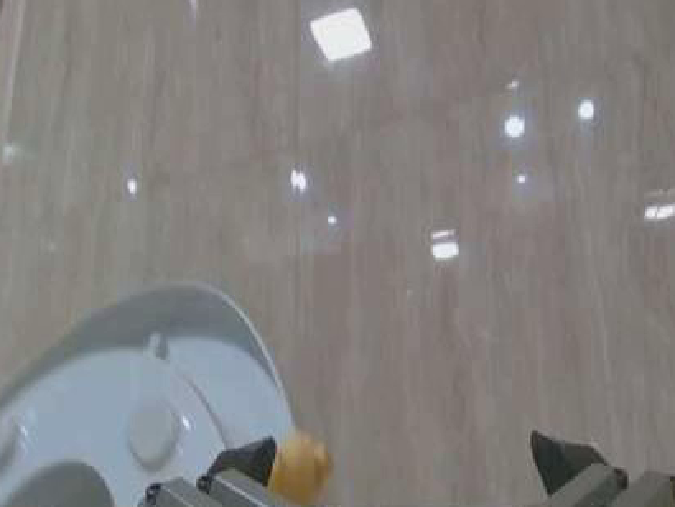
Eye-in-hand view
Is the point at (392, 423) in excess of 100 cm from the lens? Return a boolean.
false
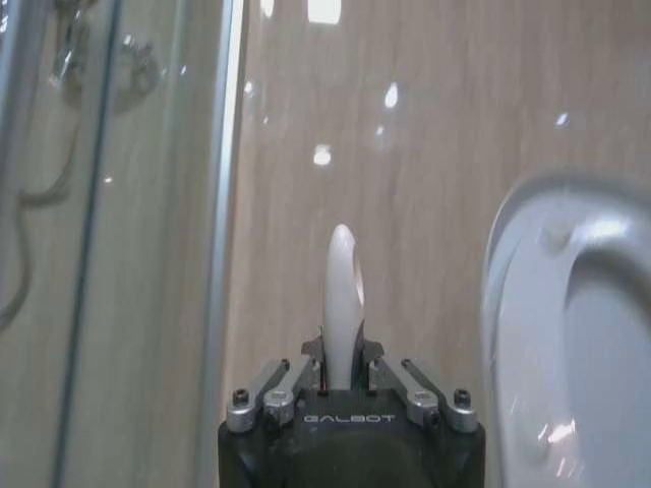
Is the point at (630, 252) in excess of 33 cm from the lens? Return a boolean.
true
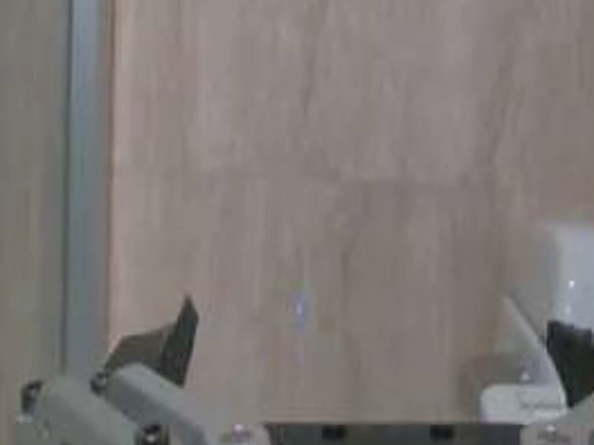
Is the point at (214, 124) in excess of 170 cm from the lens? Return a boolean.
false
